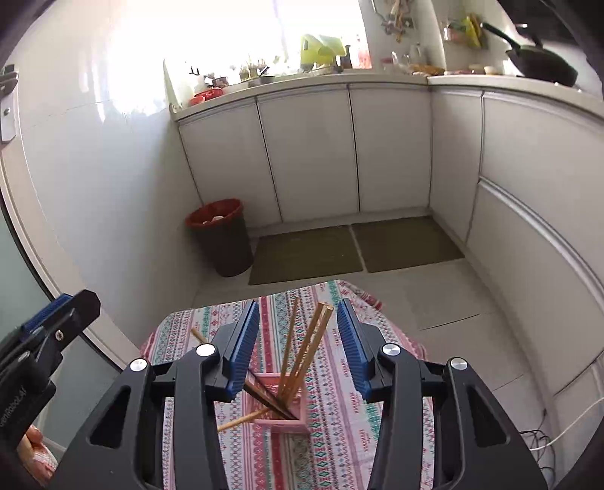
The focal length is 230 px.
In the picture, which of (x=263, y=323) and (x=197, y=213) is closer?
(x=263, y=323)

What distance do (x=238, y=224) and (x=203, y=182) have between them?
0.35 m

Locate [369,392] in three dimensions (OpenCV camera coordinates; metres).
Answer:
(0.022, 0.045, 0.061)

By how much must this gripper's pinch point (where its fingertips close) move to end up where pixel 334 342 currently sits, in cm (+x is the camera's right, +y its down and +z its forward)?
(7.1, 14.8, 30.3)

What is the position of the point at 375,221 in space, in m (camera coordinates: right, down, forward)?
(0.432, -0.157, 1.248)

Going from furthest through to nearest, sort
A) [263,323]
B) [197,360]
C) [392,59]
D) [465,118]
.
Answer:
[392,59] → [465,118] → [263,323] → [197,360]

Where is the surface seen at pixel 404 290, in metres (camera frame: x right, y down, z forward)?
(0.415, 0.159, 0.837)

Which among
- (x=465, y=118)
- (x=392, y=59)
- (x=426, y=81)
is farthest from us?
(x=392, y=59)

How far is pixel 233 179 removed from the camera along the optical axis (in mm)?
1094

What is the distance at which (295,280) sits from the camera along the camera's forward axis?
3.257 ft

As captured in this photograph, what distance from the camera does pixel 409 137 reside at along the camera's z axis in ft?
3.08

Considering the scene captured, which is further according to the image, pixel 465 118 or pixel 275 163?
pixel 275 163

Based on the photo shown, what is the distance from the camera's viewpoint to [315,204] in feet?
3.86

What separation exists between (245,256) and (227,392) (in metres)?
1.05

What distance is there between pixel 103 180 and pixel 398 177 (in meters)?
1.25

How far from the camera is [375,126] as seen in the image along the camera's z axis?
92.2 centimetres

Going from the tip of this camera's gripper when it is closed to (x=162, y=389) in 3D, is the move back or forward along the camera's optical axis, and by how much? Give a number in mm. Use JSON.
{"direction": "back", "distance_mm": 67}

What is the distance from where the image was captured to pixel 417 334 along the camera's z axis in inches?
26.30

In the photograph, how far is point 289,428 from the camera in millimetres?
260

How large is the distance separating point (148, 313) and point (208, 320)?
0.33 m

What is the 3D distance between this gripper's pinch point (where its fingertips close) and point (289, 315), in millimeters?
384

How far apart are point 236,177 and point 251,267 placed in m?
0.45

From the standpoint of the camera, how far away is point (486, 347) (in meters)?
0.54

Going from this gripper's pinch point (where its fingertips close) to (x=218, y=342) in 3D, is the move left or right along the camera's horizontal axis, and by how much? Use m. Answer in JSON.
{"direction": "left", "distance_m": 0.034}

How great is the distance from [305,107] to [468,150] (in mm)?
713

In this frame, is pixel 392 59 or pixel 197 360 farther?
pixel 392 59

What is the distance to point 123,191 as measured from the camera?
58.7cm
